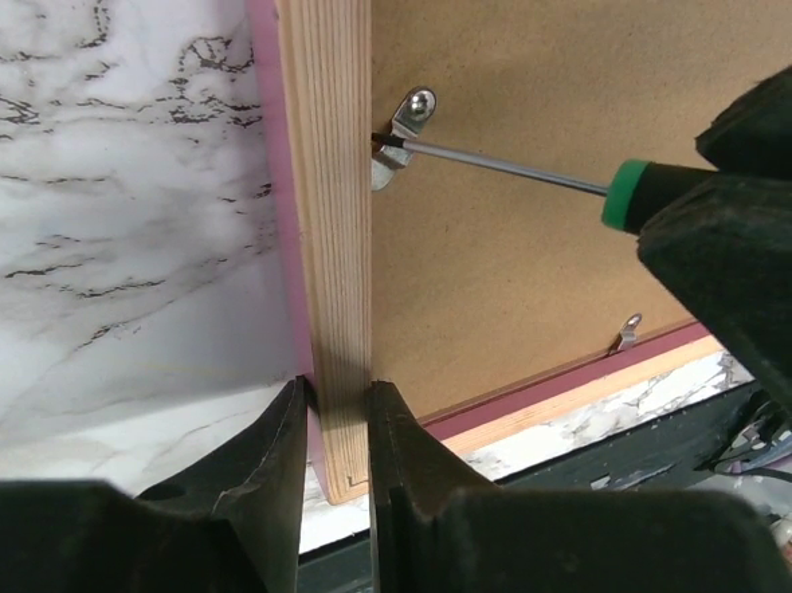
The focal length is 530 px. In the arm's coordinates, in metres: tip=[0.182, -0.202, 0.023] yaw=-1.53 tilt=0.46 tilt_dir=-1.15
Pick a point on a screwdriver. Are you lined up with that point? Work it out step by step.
Screwdriver: at (645, 187)
Where the gripper would land: (343, 394)
Gap right in the picture ~ 0.026 m
Gap up in the picture ~ 0.079 m
Picture right, in the arm's axes = (cos(yaw), sin(yaw)) = (cos(-1.53), sin(-1.53)) = (0.041, -0.999)
Picture up, in the arm's axes = (-sin(yaw), cos(yaw)) = (0.999, 0.041)
Move = gap right * picture right + gap up * picture up = 0.026 * (0.041, -0.999) + 0.079 * (0.999, 0.041) = (0.080, -0.023) m
New position = tip + move = (0.182, -0.202) + (0.080, -0.023) = (0.262, -0.225) m
Distance to move = sqrt(0.080**2 + (-0.023)**2) = 0.083 m
Lined up (within 0.02 m)? 0.083 >= 0.02, so no
